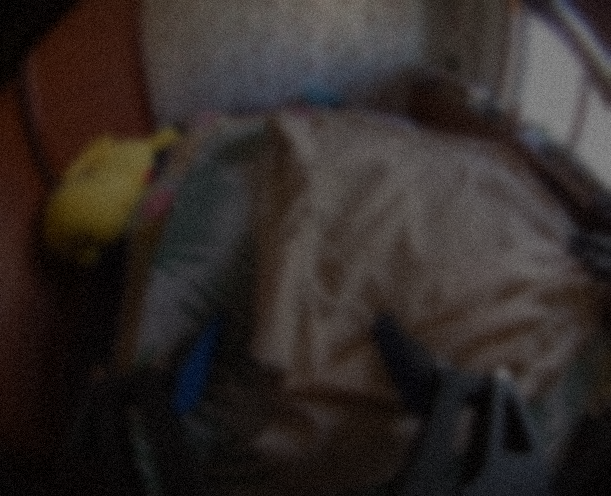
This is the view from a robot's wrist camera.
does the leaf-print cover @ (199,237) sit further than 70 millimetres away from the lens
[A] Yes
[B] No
A
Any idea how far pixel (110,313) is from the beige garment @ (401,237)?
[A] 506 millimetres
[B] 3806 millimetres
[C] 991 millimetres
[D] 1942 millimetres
A
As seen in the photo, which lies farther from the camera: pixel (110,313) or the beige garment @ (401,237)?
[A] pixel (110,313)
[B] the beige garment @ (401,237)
A
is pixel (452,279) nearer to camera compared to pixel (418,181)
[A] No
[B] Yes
B
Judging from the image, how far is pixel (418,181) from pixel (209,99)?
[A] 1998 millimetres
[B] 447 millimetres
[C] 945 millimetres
A
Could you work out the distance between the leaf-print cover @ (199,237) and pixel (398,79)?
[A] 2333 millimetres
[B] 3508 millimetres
A
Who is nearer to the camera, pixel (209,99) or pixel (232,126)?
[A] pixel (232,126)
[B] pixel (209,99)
A
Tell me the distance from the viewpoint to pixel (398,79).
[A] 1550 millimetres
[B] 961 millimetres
A
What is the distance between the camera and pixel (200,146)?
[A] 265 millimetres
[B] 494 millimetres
A
